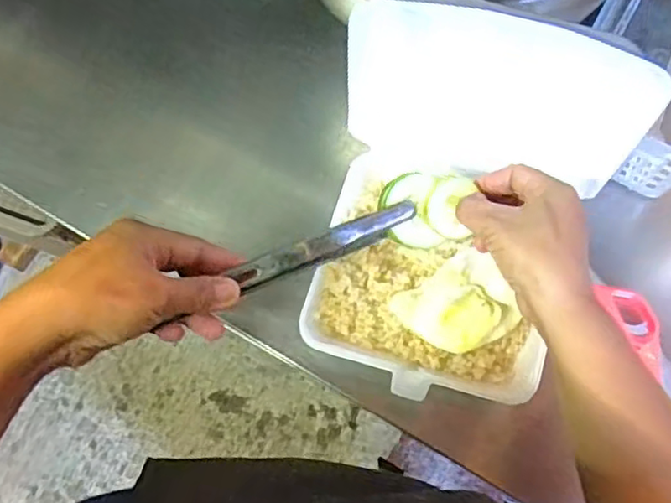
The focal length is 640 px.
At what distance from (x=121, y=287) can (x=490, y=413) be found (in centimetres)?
27.4

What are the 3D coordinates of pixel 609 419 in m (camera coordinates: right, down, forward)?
(0.148, 0.091, 0.326)

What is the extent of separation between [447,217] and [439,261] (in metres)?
0.046

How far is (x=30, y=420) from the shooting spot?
1.286 meters

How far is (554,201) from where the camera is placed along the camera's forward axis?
40.4 cm

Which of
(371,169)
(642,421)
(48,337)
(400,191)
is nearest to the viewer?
(642,421)

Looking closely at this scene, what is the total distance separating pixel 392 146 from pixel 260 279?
15.3 cm

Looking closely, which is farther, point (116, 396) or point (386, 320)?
point (116, 396)

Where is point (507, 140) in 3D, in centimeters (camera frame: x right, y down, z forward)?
(13.0, -8.3, 47.4)

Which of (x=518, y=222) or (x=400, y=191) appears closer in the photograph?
(x=518, y=222)

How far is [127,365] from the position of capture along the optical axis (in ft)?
4.211

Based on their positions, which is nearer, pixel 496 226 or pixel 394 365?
pixel 496 226

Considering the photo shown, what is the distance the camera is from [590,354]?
0.344m

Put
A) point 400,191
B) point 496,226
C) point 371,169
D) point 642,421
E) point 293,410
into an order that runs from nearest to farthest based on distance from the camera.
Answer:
point 642,421 < point 496,226 < point 400,191 < point 371,169 < point 293,410

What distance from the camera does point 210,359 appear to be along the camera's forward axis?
1.278m

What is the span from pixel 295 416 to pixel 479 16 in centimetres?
96.5

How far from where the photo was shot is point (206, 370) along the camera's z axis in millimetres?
1275

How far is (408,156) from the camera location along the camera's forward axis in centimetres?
50.9

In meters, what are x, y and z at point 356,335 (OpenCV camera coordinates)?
(0.018, 0.064, 0.486)

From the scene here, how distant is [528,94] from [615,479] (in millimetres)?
260

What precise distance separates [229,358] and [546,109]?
0.958 metres

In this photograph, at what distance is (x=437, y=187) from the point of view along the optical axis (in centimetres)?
45.5

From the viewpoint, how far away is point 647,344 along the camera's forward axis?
18.21 inches
